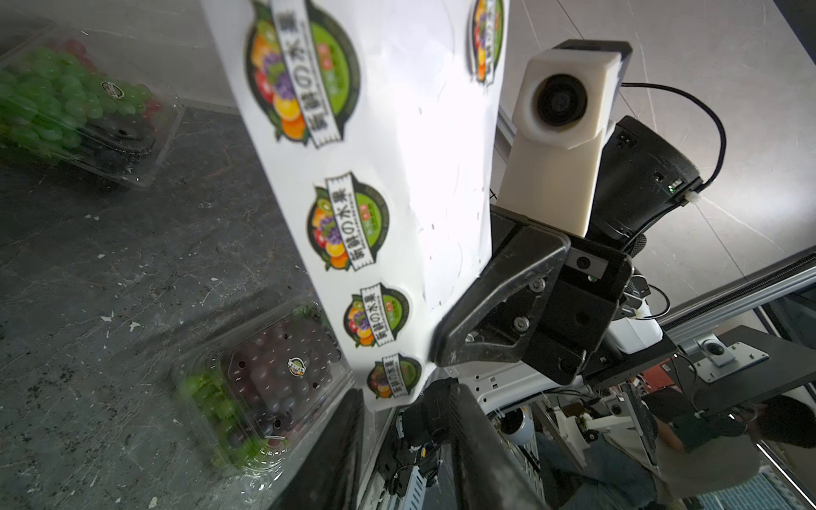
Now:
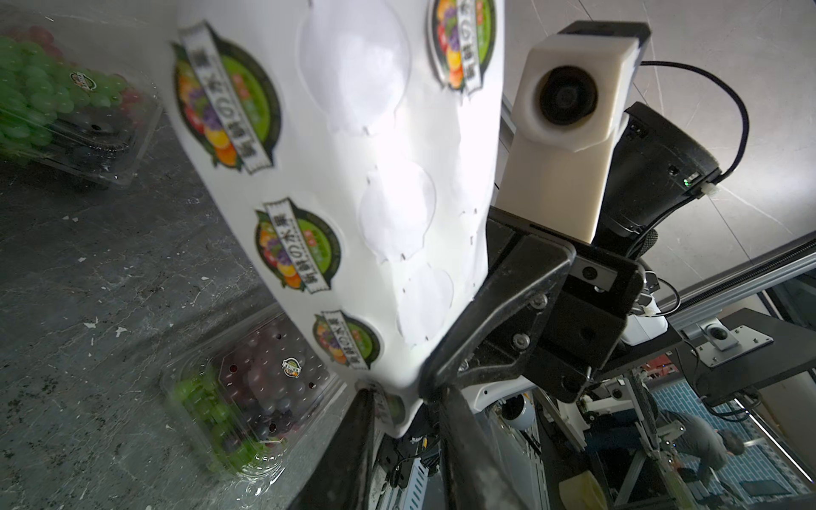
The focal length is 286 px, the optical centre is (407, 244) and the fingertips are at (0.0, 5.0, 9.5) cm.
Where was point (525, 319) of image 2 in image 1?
[525, 303]
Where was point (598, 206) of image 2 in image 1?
[589, 203]
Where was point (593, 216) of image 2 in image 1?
[585, 212]
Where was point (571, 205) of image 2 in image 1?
[565, 201]
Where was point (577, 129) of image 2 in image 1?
[570, 129]
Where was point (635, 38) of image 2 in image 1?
[618, 52]
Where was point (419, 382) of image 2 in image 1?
[432, 345]
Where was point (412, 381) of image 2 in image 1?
[428, 343]
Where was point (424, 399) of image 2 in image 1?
[436, 364]
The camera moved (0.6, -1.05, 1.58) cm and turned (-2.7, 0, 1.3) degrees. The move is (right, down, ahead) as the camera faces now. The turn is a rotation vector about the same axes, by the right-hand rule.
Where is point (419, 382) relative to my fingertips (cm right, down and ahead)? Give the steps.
In image 1: (432, 345)
Lens distortion: small
Without the rotation = (432, 345) rotated by (2.7, 0, -1.3) degrees = (434, 330)
Shift in y = 330 - 382 = -52 px
Pixels from centre = 330 - 244 = 86 px
Depth = (focal length * move down - pixels from centre * move ahead) / shift = (286 * (-1.05) - 86 * 1.58) / (-52) = (-300.3 - 135.88) / (-52) = -436.18 / (-52) = 8.4 cm
Right of the camera: about 0.3 cm
Down from the camera: about 3.8 cm
From the fingertips = (right, down, depth) - fingertips = (0.3, 3.8, 8.4) - (0.0, 5.0, 9.5) = (0.3, -1.2, -1.1) cm
Would closing now pinch that exact spot? maybe
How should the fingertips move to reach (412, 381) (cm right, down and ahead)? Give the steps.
In image 1: (428, 343)
Lens distortion: small
Without the rotation = (428, 343) rotated by (2.7, 0, -1.3) degrees = (430, 328)
Shift in y = 328 - 381 = -53 px
Pixels from centre = 328 - 244 = 84 px
Depth = (focal length * move down - pixels from centre * move ahead) / shift = (286 * (-1.05) - 84 * 1.58) / (-53) = (-300.3 - 132.72) / (-53) = -433.02 / (-53) = 8.2 cm
Right of the camera: about 0.2 cm
Down from the camera: about 3.7 cm
From the fingertips = (right, down, depth) - fingertips = (0.2, 3.7, 8.2) - (0.0, 5.0, 9.5) = (0.2, -1.3, -1.3) cm
Would closing now pinch that exact spot? no
